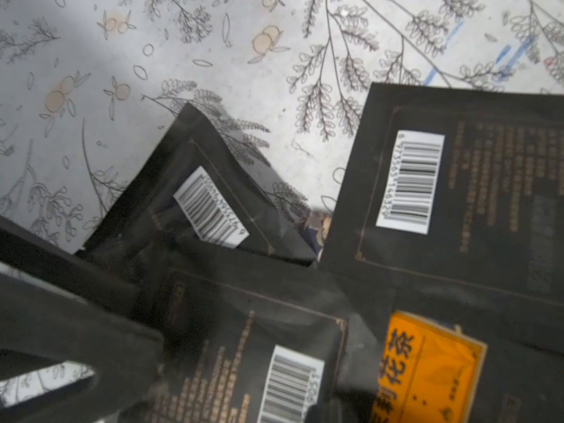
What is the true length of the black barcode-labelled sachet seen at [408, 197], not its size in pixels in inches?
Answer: 1.4 in
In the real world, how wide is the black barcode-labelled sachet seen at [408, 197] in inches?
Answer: 0.6 in
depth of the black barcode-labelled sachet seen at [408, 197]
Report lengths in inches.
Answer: 4.5 in
